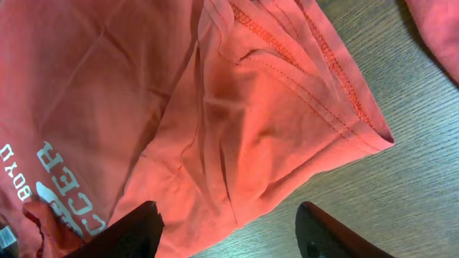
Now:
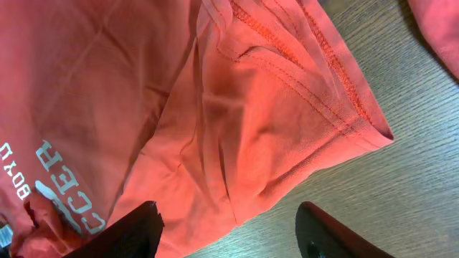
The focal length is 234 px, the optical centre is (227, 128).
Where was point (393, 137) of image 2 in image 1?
[393, 141]
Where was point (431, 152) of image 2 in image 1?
[431, 155]
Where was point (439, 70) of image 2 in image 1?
[439, 74]
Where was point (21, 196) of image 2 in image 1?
[21, 197]
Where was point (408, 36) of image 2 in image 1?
[408, 40]
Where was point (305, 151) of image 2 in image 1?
[306, 154]
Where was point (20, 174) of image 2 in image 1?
[21, 175]
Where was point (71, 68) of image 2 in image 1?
[73, 70]
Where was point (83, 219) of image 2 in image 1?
[84, 221]
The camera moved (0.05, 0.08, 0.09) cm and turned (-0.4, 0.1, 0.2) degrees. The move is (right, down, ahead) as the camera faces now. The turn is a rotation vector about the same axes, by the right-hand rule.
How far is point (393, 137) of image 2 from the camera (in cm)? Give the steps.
Match in image 1: (393, 141)
Lens distortion: small
With the camera's turn undone = (393, 141) rotated by (0.4, -0.1, -0.2) degrees = (392, 139)
Parallax in y = 139 − 137 = 2 px, too small to triangulate
Estimated depth ≈ 15.9 cm
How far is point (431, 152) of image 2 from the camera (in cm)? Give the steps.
Match in image 1: (431, 155)
Lens distortion: small
With the camera's turn undone = (431, 155) rotated by (0.4, -0.1, -0.2) degrees = (430, 153)
Parallax in x = 430 − 431 = -1 px, too small to triangulate
Estimated depth ≈ 15.4 cm
